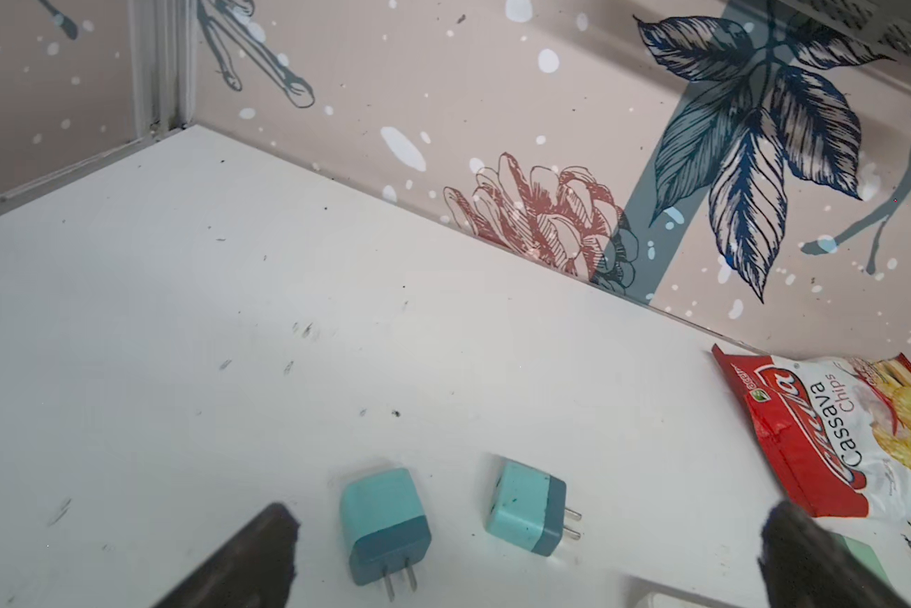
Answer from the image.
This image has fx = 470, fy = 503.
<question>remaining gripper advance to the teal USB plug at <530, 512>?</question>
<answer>0.138 meters.</answer>
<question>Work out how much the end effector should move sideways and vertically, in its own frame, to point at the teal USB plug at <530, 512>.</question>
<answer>0.006 meters right / 0.184 meters down.</answer>
